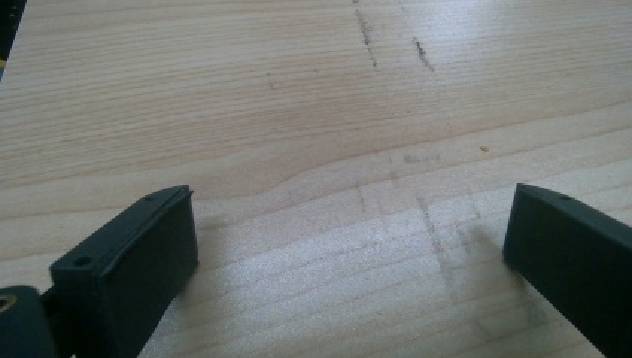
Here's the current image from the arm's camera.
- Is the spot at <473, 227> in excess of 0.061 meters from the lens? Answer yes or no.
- yes
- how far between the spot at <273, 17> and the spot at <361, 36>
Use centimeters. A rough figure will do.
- around 4 centimeters
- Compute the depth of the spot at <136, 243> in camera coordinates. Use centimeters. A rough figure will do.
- around 6 centimeters
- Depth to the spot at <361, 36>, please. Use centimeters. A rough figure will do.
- around 14 centimeters
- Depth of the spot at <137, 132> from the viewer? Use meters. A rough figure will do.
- around 0.12 meters
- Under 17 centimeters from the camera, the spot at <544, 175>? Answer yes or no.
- yes
